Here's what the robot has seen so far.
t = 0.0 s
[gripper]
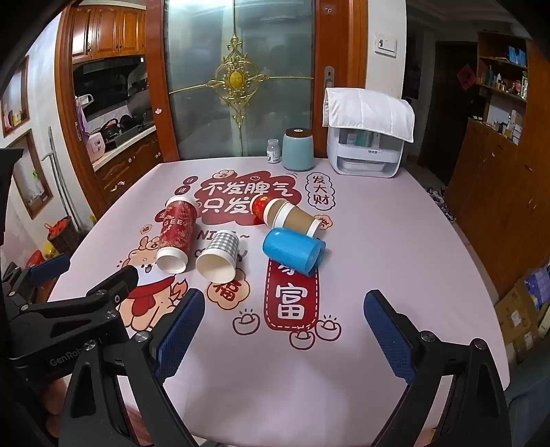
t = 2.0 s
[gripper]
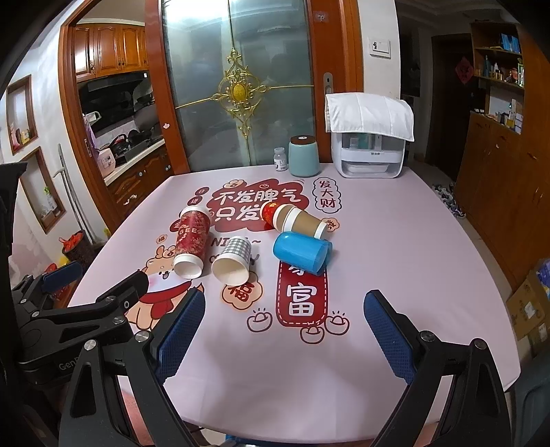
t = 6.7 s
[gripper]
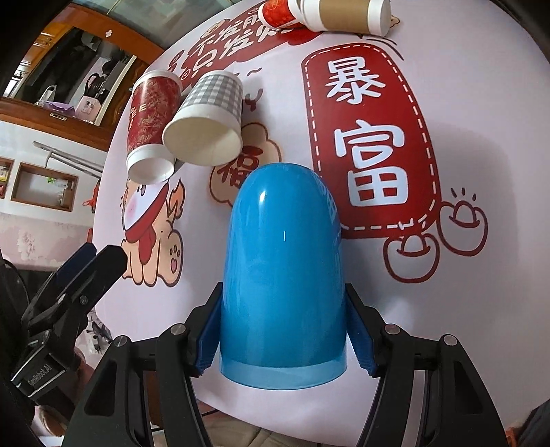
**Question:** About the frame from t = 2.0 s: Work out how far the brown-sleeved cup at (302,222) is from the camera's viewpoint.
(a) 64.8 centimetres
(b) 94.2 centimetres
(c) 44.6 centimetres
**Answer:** (c) 44.6 centimetres

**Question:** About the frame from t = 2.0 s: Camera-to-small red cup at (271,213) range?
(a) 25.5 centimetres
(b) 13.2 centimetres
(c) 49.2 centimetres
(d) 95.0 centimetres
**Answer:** (c) 49.2 centimetres

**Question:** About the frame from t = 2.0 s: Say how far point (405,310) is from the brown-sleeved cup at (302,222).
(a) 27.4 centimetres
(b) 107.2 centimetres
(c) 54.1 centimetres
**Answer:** (a) 27.4 centimetres

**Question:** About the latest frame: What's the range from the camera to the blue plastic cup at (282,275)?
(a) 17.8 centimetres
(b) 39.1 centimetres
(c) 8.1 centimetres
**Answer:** (c) 8.1 centimetres

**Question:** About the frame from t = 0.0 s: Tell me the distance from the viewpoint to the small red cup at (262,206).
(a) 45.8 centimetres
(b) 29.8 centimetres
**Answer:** (a) 45.8 centimetres

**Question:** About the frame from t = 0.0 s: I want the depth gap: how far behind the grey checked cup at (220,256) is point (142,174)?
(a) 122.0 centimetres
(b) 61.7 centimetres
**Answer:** (a) 122.0 centimetres

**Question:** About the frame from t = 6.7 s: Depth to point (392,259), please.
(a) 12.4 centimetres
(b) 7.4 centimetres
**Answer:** (a) 12.4 centimetres

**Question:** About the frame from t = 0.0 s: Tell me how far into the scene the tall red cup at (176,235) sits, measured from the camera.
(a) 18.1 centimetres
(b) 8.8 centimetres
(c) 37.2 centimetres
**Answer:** (c) 37.2 centimetres

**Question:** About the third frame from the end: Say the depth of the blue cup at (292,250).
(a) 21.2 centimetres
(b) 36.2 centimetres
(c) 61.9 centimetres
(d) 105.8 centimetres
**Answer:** (b) 36.2 centimetres

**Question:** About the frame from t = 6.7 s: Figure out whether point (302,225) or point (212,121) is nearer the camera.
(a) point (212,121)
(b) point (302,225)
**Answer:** (b) point (302,225)

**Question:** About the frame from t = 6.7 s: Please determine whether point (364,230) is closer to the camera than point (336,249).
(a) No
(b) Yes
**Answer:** (a) No

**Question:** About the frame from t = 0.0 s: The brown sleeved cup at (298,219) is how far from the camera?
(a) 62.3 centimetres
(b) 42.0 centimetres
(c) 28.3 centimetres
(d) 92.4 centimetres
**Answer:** (b) 42.0 centimetres

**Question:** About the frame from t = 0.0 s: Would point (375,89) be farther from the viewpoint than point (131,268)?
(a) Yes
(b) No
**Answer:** (a) Yes

